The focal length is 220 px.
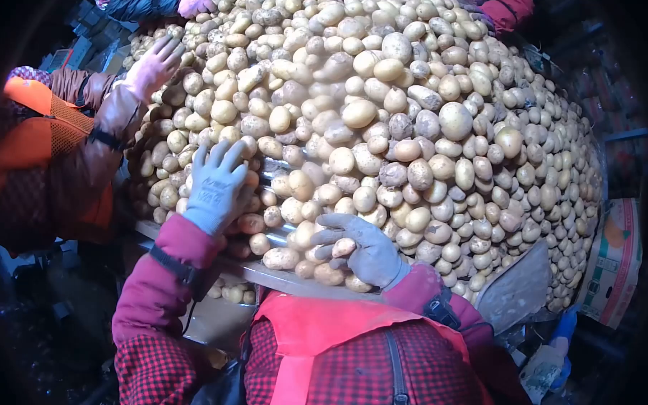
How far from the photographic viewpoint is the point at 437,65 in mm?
280

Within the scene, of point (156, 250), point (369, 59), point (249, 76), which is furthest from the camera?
point (249, 76)

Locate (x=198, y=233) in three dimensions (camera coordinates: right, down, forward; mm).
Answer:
(-171, 41, 265)

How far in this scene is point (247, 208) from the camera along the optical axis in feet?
1.26

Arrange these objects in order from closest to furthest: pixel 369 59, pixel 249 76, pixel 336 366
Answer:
pixel 336 366
pixel 369 59
pixel 249 76

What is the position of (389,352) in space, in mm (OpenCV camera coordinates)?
(57, 129, 153)

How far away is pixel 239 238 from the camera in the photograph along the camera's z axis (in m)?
0.42

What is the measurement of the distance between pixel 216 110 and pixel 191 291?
1.058 feet

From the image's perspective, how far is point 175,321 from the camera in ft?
0.77

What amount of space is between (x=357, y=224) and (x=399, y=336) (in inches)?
6.54

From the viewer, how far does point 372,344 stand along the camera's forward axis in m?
0.17

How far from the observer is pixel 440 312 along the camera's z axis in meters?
0.25

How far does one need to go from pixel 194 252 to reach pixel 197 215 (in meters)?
0.06

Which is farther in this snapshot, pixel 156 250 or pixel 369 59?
pixel 369 59

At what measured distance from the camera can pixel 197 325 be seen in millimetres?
473

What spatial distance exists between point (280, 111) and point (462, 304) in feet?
1.52

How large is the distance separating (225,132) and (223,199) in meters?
0.14

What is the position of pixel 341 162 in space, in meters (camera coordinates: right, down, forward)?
(0.026, -0.061, 0.332)

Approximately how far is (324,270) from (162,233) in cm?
28.0

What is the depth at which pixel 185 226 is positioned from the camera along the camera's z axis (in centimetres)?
25.7

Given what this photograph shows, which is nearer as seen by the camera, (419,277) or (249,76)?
(419,277)

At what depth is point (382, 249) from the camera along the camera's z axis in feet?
0.98
